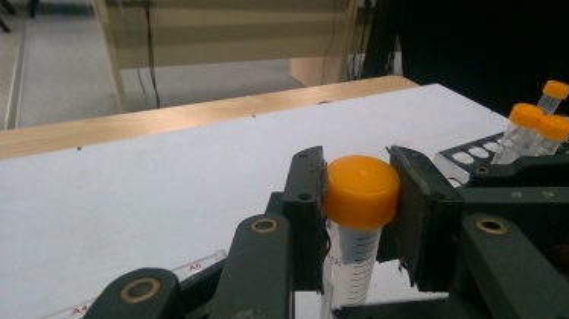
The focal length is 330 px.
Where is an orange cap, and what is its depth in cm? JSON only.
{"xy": [359, 205], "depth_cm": 9.0}
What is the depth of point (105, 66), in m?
2.21
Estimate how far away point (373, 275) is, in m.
0.26
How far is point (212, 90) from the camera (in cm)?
206.1
